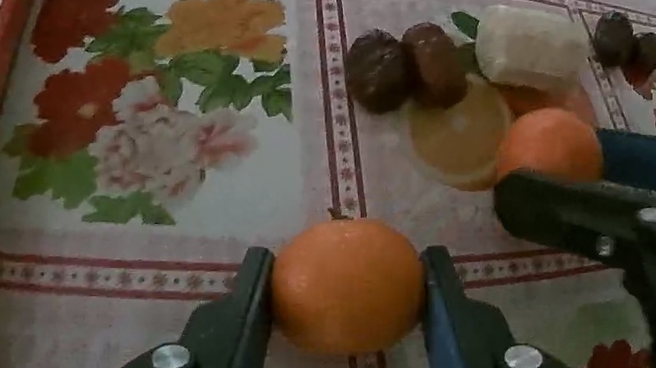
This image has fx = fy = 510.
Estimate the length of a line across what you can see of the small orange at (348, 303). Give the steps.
True span: about 3.0 cm
Edge pixels: (348, 219), (348, 356)
Span in pixels = 356 - 219 = 137 px
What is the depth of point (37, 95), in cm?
13.5
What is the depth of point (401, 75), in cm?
15.3
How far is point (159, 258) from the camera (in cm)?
12.2
